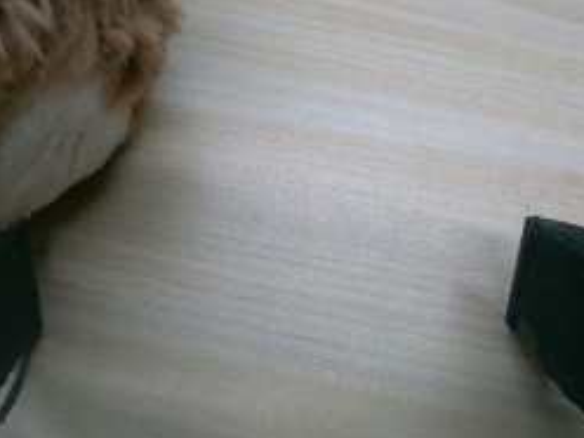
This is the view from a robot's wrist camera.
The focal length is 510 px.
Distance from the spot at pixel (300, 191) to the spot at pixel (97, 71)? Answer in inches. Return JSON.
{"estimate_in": 2.0}
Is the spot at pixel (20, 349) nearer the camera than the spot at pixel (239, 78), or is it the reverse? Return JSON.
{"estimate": "spot at pixel (20, 349)"}
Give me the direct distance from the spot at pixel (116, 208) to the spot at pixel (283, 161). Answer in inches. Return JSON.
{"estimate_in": 1.5}
